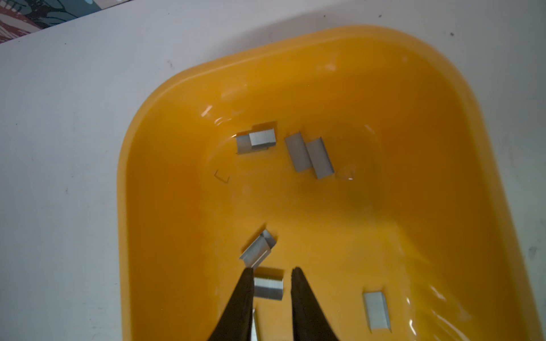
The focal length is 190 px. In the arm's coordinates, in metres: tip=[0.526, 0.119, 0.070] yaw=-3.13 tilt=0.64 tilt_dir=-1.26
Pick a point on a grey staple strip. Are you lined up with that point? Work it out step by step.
Grey staple strip: pixel (296, 147)
Where the gripper would land if it went straight down: (284, 249)
Error right in the image ≈ 0.011 m
Error up in the image ≈ 0.071 m
Image right, in the arm's axes = (cos(yaw), sin(yaw)) = (cos(-3.13), sin(-3.13)) = (-1.000, -0.012)
Image up, in the arm's axes = (-sin(yaw), cos(yaw)) = (0.012, -1.000)
Move = error right · image right + error up · image up = 0.011 · (-1.000, -0.012) + 0.071 · (0.012, -1.000) = (-0.010, -0.071) m
New position = tip + move = (0.526, 0.119) + (-0.010, -0.071) = (0.516, 0.048) m
Length of the move = √((-0.010)² + (-0.071)²) = 0.072 m
Lined up (within 0.02 m)? 0.072 ≥ 0.02, so no
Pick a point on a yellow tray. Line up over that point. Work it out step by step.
Yellow tray: pixel (402, 226)
Where the gripper would land if it went straight down: (284, 249)
Error right in the image ≈ 0.077 m
Error up in the image ≈ 0.019 m
Image right, in the arm's axes = (cos(yaw), sin(yaw)) = (cos(-3.13), sin(-3.13)) = (-1.000, -0.012)
Image up, in the arm's axes = (-sin(yaw), cos(yaw)) = (0.012, -1.000)
Move = error right · image right + error up · image up = 0.077 · (-1.000, -0.012) + 0.019 · (0.012, -1.000) = (-0.077, -0.020) m
New position = tip + move = (0.526, 0.119) + (-0.077, -0.020) = (0.449, 0.099) m
Length of the move = √((-0.077)² + (-0.020)²) = 0.080 m
Lined up before the move (within 0.02 m)? 0.080 ≥ 0.02, so no
